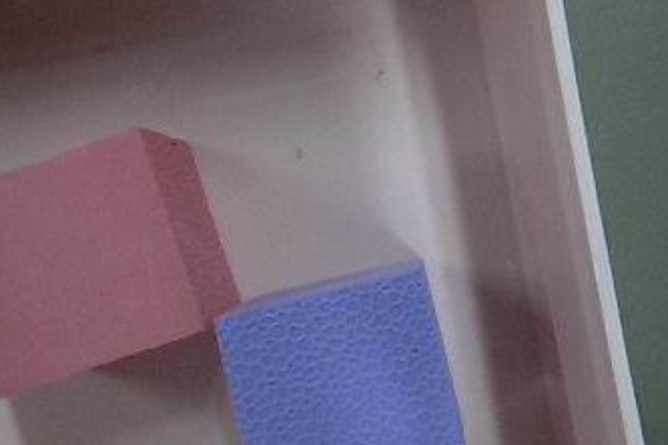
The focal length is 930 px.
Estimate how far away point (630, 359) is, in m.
0.32
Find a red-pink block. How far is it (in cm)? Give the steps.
Location: (89, 255)
Opposite edges: (55, 158), (122, 357)
Size in pixels = sqrt((122 - 55)^2 + (357 - 158)^2) = 210 px
Physical size: about 5.9 cm
Distance = focal length * physical size / size in pixels = 930 * 5.9 / 210 = 26.1 cm
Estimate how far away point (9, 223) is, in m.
0.26
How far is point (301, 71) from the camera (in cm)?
32.2
